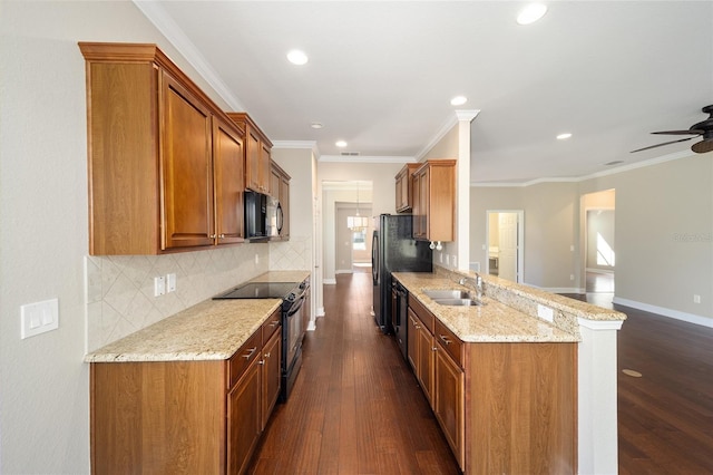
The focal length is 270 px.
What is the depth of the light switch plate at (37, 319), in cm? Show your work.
Opposite edges: (57, 298), (21, 338)
Physical size ≈ 21.4 cm
Size in pixels = √((57 − 21)² + (338 − 298)²) = 54 px
Distance = focal length × physical size / size in pixels = 270 × 21.4 / 54 = 107.0 cm
